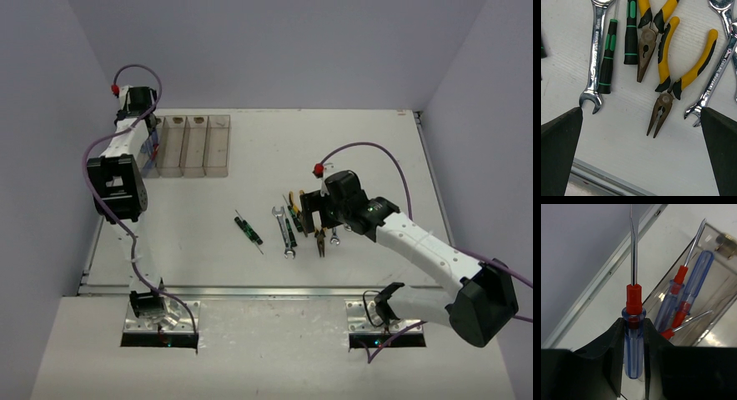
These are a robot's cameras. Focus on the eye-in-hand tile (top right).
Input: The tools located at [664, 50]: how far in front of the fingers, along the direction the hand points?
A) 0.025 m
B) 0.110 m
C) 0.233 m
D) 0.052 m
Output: B) 0.110 m
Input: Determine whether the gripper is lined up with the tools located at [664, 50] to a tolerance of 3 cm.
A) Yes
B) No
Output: B) No
